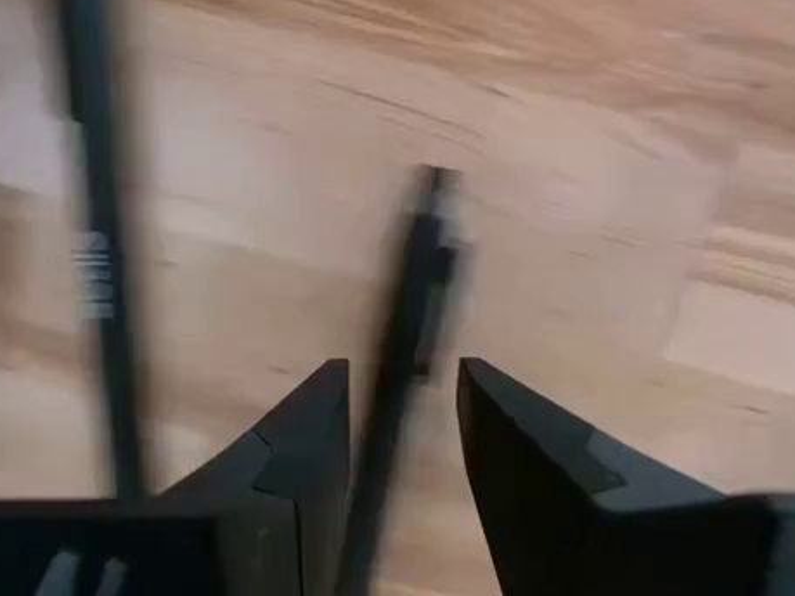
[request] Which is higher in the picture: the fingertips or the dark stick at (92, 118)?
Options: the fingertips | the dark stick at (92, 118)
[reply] the dark stick at (92, 118)
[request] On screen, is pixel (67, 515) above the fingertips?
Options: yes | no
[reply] no
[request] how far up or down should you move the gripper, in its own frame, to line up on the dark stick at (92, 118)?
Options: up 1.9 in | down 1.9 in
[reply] up 1.9 in
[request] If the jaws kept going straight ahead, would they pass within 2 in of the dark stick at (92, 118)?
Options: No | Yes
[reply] No
